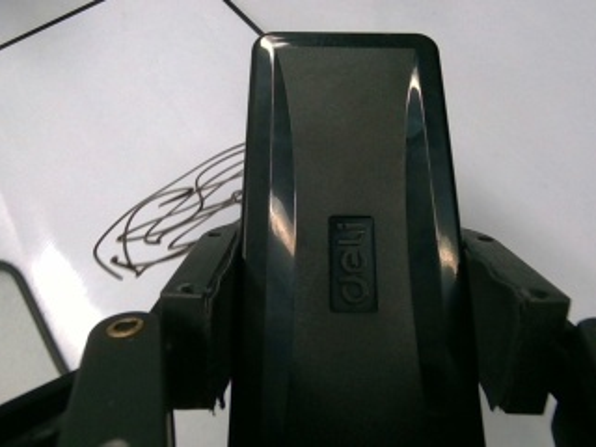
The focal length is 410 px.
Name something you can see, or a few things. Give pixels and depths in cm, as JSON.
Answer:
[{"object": "eraser", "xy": [347, 224], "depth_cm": 8.0}, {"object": "scribble", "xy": [176, 218], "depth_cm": 17.8}]

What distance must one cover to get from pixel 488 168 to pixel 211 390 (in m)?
0.160

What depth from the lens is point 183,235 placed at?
174 millimetres

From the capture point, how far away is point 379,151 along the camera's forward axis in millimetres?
83

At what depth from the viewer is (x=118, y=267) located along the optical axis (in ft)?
0.557

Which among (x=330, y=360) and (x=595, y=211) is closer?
(x=330, y=360)

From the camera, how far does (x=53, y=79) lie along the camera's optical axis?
8.56 inches

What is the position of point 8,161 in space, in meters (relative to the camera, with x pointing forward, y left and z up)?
(0.197, 0.141, 0.030)

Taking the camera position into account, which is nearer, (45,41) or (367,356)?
(367,356)

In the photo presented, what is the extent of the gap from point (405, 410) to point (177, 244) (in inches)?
4.95

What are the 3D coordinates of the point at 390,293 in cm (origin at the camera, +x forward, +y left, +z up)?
(7.6, -1.7, -1.3)

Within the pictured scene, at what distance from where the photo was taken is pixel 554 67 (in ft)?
0.669

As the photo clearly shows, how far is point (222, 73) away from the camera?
21.1 centimetres

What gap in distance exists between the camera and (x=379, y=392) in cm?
7.1

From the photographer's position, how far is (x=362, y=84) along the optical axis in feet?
0.286

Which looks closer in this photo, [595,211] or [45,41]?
[595,211]

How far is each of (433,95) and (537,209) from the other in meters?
0.115

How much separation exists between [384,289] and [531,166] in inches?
5.61
